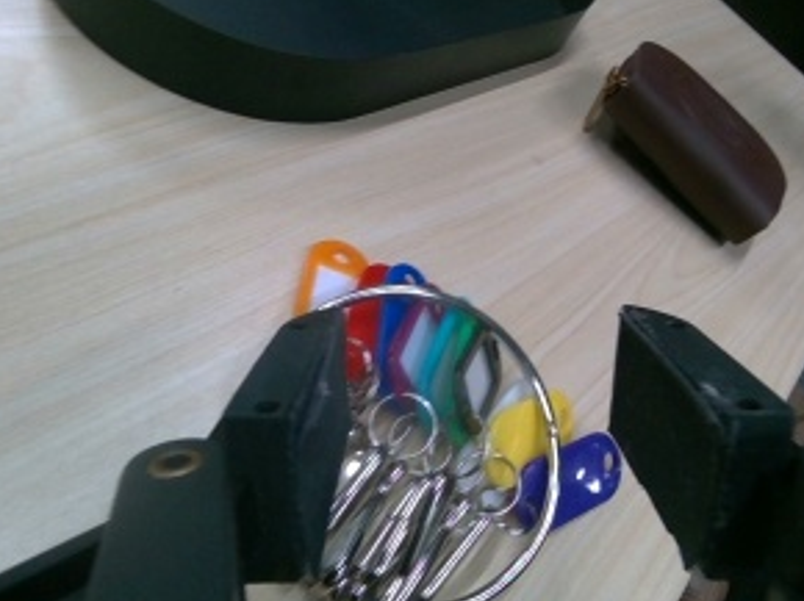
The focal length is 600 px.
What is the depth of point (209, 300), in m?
0.170
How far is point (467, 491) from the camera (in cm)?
16.5
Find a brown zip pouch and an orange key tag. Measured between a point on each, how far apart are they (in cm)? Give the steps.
Brown zip pouch: pixel (683, 126), depth ≈ 27.9 cm
Orange key tag: pixel (336, 264), depth ≈ 19.3 cm
Difference in the image plane ≈ 16.5 cm
Depth difference = 27.9 − 19.3 = 8.6 cm
Distance = √(difference in the image plane² + depth difference²) = √(16.5² + 8.6²) = 18.6 cm
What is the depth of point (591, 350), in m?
0.224
